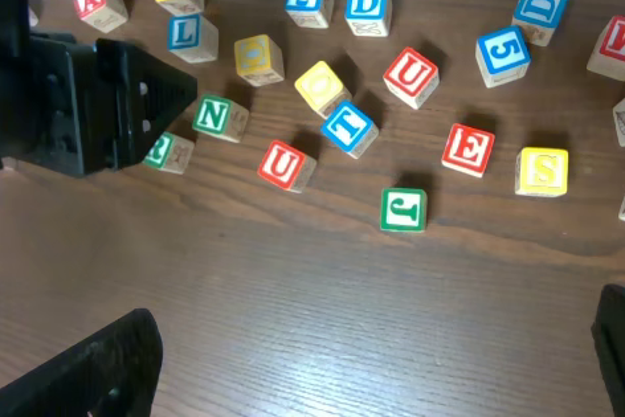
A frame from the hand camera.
### how far r the fingers from the red-faced cube at x=469, y=144
In centimetres, please. Number only.
22.6

### How much do the fingers need to go left or right to get in line with the yellow cube at x=540, y=163? In centimetres, please.
11.8 to the right

